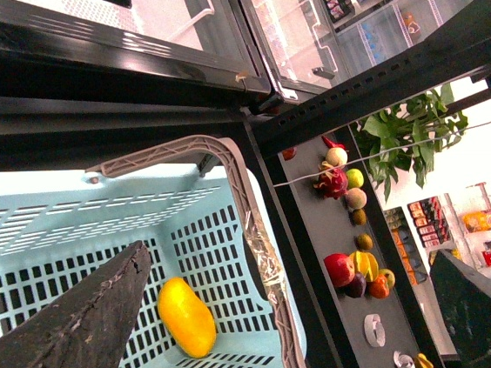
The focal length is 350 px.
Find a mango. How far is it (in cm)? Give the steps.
Location: (185, 316)
Edge pixels: (164, 284), (210, 350)
Span in pixels = √((210 − 164)² + (350 − 284)²) = 80 px
True span ≈ 12.1 cm
Depth = focal length × true span ÷ span in pixels = 350 × 12.1 ÷ 80 = 52.9 cm
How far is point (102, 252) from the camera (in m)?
0.493
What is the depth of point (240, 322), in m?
0.533
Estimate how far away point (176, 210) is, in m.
0.534
